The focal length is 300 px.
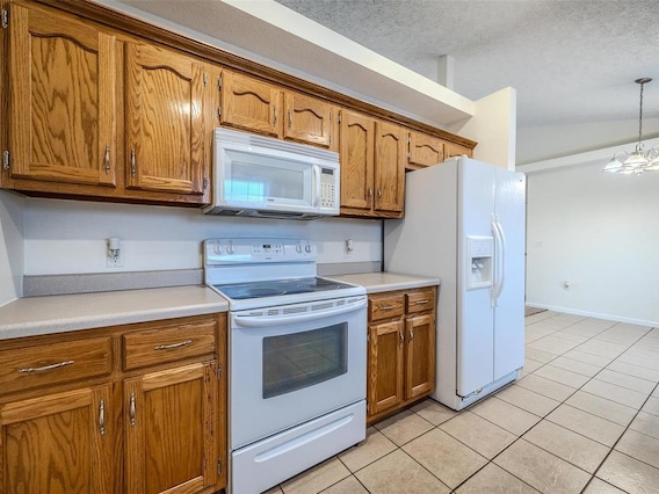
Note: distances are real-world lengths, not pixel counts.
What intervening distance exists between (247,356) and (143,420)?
0.46 m

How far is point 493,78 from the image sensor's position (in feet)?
10.2

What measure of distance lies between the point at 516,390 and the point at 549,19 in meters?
2.90

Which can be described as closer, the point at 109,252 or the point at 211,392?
the point at 211,392

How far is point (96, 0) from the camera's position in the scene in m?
1.52

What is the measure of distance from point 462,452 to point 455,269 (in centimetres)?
113

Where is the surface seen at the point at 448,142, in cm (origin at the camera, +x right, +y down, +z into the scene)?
(113, -100, 283)

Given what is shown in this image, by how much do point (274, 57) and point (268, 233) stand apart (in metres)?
1.23

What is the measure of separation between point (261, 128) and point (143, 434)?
1622 millimetres

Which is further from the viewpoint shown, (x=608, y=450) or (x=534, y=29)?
(x=534, y=29)

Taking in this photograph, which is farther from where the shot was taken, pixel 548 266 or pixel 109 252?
pixel 548 266

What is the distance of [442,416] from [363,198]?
1675 millimetres

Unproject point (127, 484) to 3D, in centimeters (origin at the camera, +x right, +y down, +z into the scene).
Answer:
(-81, 94, 119)

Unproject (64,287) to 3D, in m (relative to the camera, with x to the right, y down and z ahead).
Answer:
(-1.37, 0.21, 1.55)

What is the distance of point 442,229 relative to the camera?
7.39 ft

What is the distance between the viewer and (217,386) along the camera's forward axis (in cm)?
137

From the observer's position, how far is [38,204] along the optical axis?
1517mm

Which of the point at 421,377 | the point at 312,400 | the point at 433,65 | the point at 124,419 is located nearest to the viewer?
the point at 124,419

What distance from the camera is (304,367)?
62.9 inches

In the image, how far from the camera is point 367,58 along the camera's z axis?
7.16 ft

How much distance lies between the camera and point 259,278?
2011 millimetres

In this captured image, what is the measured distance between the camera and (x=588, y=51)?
2553mm

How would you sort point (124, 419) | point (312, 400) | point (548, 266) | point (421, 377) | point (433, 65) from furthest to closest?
1. point (548, 266)
2. point (433, 65)
3. point (421, 377)
4. point (312, 400)
5. point (124, 419)
